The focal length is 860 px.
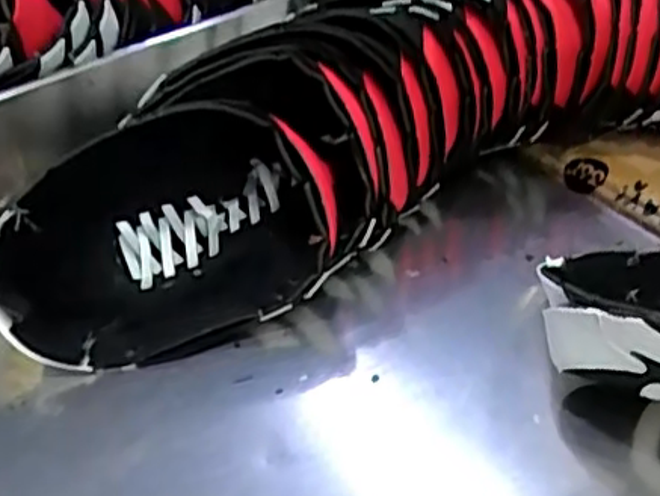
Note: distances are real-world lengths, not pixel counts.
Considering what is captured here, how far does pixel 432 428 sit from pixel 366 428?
37mm

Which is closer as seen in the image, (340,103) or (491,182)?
(340,103)

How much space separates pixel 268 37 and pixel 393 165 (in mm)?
113

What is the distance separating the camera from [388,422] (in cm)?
45.9

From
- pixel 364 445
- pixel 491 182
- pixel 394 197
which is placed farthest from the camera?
pixel 491 182

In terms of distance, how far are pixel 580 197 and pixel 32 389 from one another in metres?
0.39

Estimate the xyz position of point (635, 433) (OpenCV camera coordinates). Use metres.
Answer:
(0.164, 0.100, 0.451)

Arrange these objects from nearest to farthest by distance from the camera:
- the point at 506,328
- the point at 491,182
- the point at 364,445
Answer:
the point at 364,445 → the point at 506,328 → the point at 491,182

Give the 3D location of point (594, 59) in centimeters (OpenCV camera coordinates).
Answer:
(18.2, -13.0, 58.2)

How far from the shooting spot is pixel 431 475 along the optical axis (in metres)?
0.43

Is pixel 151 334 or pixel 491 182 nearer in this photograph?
pixel 151 334

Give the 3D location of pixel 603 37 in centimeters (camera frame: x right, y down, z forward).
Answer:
(18.6, -14.4, 57.5)

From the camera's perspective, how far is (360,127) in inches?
21.22

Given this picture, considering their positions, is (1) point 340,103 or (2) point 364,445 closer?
(2) point 364,445

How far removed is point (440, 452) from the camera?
0.44 meters

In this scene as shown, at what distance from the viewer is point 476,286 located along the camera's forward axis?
21.95 inches

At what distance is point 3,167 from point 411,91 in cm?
29.3

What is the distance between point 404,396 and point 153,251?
193 mm

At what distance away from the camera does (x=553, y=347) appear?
0.45m

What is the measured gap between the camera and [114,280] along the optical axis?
56.1 centimetres

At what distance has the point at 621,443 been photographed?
1.465ft

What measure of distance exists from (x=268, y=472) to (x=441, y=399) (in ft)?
0.33

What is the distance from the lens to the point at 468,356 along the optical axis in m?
0.49
